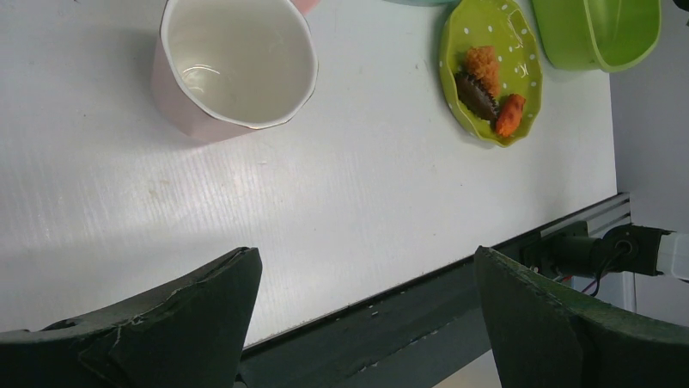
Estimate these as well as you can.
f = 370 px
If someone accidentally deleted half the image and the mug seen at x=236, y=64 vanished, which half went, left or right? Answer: left
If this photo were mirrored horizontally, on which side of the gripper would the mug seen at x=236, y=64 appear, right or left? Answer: right
